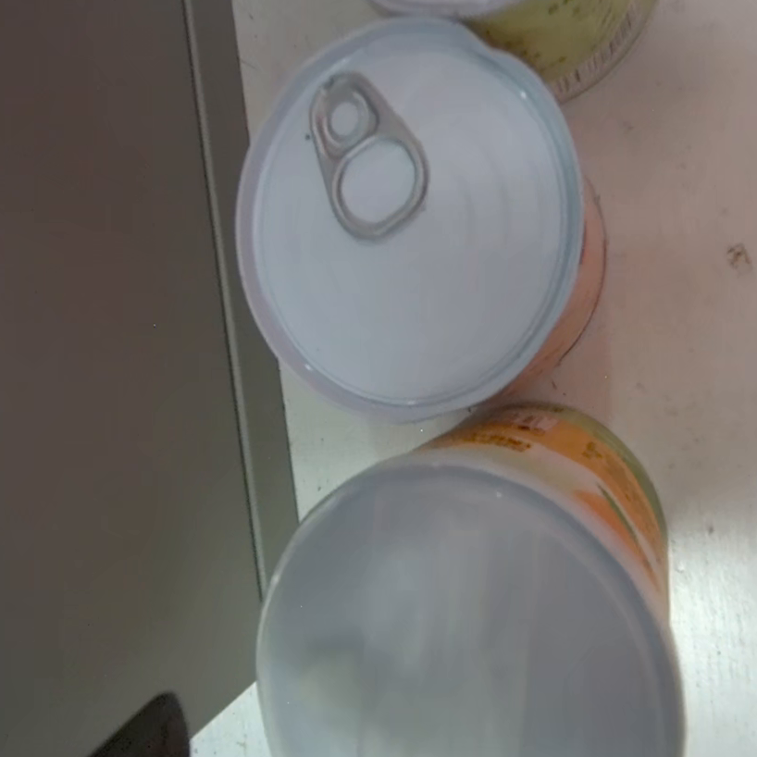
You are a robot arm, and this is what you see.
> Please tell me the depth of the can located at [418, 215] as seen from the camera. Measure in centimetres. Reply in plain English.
Relative to the camera, the can located at [418, 215] sits at a depth of 12.7 cm.
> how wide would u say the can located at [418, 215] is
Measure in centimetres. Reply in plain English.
Measured across, the can located at [418, 215] comes to 7.5 cm.
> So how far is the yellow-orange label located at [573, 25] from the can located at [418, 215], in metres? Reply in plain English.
From the yellow-orange label located at [573, 25] to the can located at [418, 215] it is 0.052 m.
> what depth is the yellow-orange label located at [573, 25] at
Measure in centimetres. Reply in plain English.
Along the camera's viewing axis, the yellow-orange label located at [573, 25] is 13.3 cm out.
